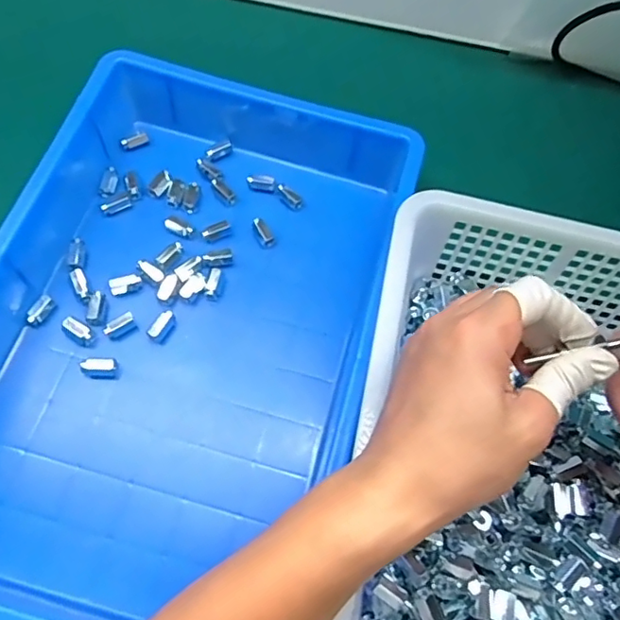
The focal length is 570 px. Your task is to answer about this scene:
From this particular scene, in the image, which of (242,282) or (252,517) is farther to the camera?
(242,282)

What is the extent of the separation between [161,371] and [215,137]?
19.7cm

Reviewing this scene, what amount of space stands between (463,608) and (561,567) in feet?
0.206

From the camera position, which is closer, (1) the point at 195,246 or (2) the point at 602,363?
(2) the point at 602,363

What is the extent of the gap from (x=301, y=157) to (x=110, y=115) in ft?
0.492

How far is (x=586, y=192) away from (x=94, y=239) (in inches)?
17.86

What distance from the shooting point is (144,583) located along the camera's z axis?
0.337 metres

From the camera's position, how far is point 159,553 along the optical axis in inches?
13.61

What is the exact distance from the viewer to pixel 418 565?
32.1 centimetres

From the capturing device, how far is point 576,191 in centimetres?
56.5

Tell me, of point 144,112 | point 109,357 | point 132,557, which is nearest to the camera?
point 132,557

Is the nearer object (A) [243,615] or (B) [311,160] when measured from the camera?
(A) [243,615]

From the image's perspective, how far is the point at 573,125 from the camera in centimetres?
55.0

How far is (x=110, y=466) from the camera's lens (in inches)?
14.37

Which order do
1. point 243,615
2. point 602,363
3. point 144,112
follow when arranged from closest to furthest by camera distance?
point 243,615, point 602,363, point 144,112

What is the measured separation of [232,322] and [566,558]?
0.256 m

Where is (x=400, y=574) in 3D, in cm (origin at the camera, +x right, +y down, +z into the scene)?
(5.1, 14.9, 32.3)

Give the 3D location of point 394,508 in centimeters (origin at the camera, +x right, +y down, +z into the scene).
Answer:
(3.4, 7.9, 23.0)

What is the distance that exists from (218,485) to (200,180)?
23.0cm

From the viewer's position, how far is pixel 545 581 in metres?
0.323

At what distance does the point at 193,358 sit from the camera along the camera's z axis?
39.9 cm

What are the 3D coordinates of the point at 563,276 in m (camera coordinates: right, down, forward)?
(0.175, -0.023, 0.397)

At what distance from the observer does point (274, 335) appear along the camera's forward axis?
16.08 inches
